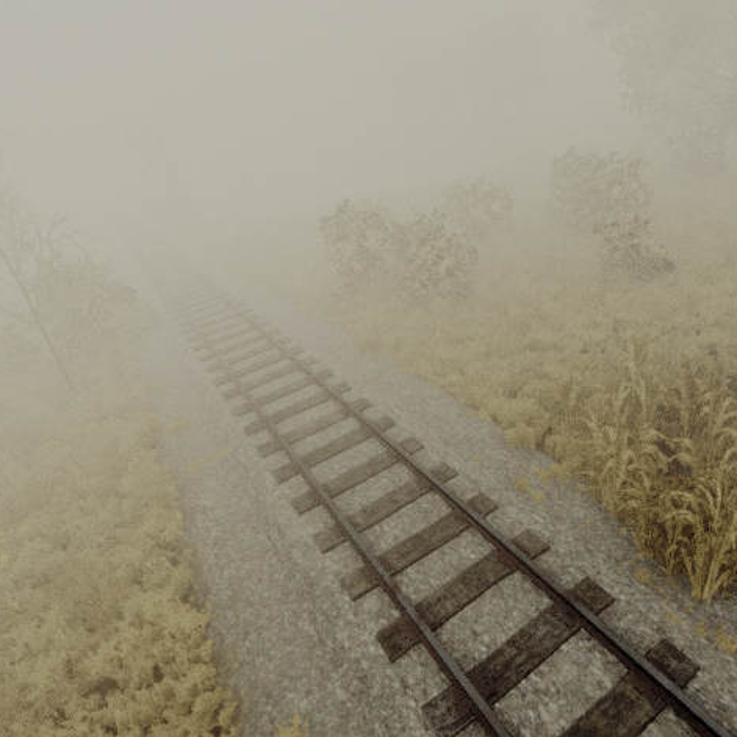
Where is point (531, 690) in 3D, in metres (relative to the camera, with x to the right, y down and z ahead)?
(1.71, 3.36, 5.04)

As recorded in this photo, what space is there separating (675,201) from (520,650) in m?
22.2

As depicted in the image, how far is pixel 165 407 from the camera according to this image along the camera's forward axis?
13.5 meters

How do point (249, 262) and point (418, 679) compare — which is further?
point (249, 262)

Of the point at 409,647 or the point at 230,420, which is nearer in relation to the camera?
the point at 409,647

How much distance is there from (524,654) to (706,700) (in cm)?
175

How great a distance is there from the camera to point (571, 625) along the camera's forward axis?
17.9 feet

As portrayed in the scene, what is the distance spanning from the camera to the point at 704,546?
512 cm

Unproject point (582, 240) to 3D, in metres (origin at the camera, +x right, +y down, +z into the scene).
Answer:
(8.45, -5.02, 18.92)

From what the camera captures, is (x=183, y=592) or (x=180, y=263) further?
(x=180, y=263)

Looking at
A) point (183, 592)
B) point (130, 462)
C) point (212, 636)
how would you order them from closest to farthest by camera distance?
1. point (212, 636)
2. point (183, 592)
3. point (130, 462)

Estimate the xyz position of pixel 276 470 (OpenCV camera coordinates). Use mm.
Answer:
(-1664, 1893, 9489)

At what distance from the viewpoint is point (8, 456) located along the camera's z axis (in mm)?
13535

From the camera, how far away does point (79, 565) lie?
8758 millimetres

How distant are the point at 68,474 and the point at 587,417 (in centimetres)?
1128

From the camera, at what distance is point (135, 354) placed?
18.1 m

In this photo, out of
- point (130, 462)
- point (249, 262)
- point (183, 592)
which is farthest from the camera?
point (249, 262)

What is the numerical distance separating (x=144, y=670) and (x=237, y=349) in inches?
382

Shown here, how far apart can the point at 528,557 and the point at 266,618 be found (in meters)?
3.59

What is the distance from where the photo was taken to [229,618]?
710 cm

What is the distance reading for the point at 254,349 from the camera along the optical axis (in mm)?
15070

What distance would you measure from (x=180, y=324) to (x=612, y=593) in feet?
54.9

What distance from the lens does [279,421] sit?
1112 centimetres
